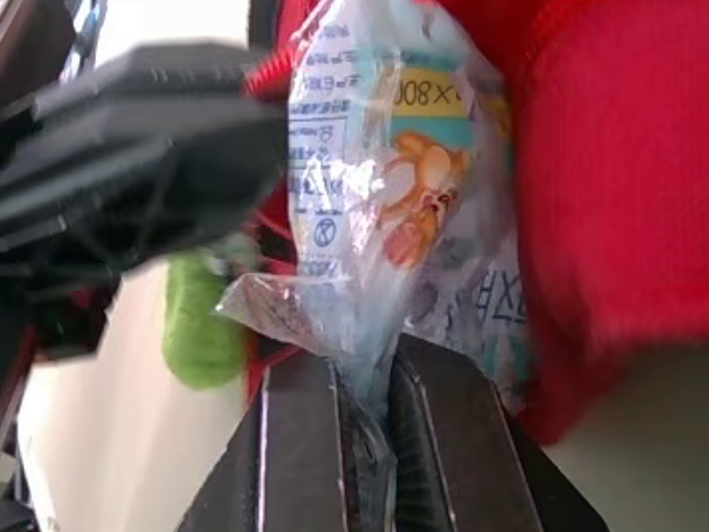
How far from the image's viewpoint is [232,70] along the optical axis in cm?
11.6

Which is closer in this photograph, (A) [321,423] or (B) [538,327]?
(A) [321,423]

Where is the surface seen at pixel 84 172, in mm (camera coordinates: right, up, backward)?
(-41, 14, -115)

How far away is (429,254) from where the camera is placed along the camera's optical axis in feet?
0.286

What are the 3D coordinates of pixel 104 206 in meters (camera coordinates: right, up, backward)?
(-0.038, 0.009, -0.115)

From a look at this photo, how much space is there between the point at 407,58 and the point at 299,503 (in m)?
0.051

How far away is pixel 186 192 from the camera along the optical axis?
0.377ft

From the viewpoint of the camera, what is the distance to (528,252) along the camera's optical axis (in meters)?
0.105

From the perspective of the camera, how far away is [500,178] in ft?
0.324

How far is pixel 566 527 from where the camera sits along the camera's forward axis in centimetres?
6.4

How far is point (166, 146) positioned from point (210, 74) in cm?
1.5

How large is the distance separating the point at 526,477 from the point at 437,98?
0.141 feet

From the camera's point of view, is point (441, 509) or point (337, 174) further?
point (337, 174)

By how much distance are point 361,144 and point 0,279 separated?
90 millimetres

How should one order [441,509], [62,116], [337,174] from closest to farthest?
[441,509] → [337,174] → [62,116]

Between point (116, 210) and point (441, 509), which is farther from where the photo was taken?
point (116, 210)

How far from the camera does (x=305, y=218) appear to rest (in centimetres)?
8.8

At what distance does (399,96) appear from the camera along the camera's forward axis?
8.8cm

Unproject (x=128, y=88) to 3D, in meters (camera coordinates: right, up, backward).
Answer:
(-0.035, 0.027, -0.118)

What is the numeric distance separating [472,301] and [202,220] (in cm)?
4.5

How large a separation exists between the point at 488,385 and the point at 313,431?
0.061ft

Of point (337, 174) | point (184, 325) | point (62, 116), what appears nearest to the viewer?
point (337, 174)

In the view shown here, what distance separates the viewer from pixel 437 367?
0.079 metres
